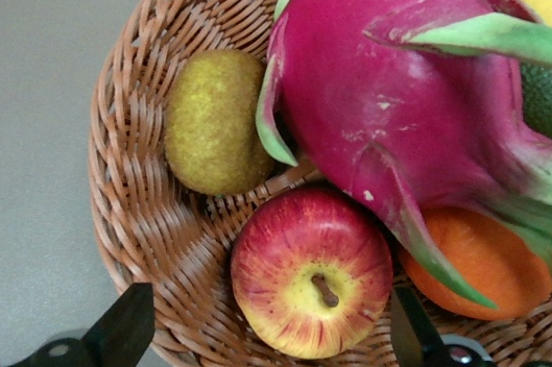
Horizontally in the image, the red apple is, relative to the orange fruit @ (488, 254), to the left.
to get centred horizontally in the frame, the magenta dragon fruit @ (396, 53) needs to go left.
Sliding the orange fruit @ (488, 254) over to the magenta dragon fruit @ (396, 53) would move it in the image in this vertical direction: up.
